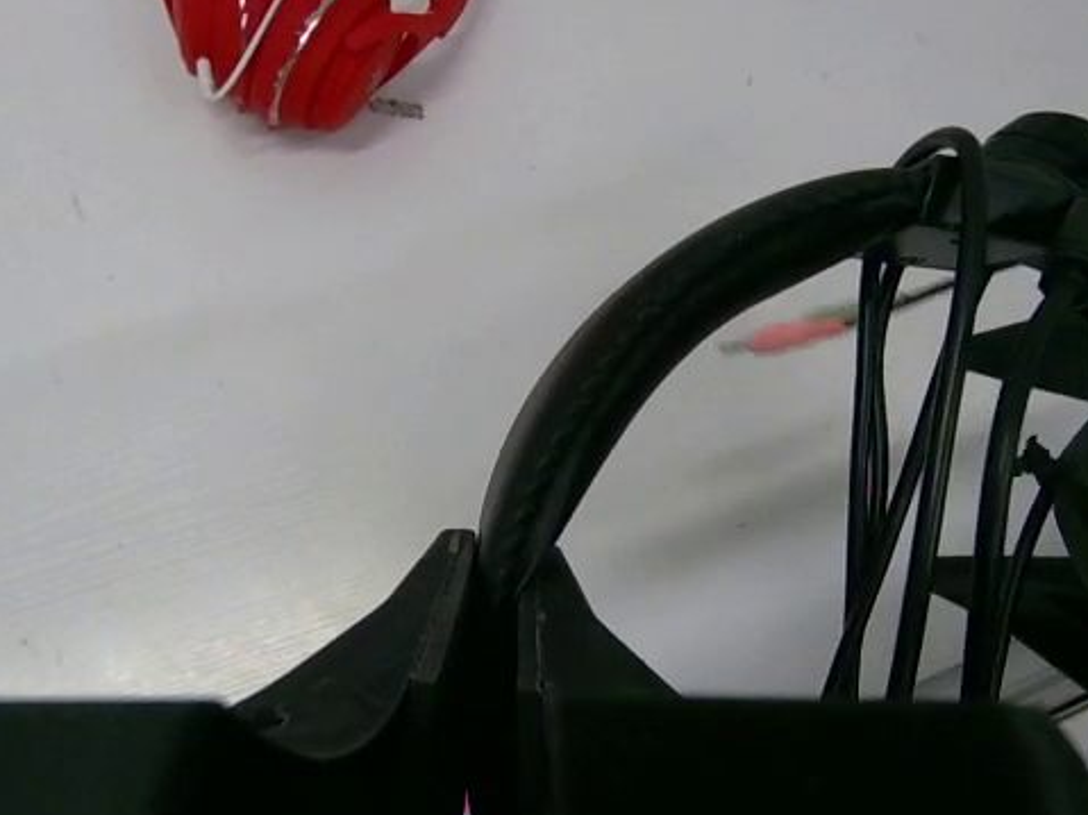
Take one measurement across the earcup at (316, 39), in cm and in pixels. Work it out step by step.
True size ≈ 5.7 cm
Endpoints: (275, 13), (381, 79)
Size in pixels = √((381 - 275)² + (79 - 13)²) = 125 px
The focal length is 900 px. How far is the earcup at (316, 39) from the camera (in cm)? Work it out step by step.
Depth = focal length · true size / size in pixels = 900 · 5.7 / 125 = 41.0 cm
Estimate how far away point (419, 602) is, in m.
0.108
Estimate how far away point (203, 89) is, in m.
0.433
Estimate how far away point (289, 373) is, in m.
0.447
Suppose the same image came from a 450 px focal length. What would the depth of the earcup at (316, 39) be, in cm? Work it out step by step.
Depth = focal length · true size / size in pixels = 450 · 5.7 / 125 = 20.5 cm
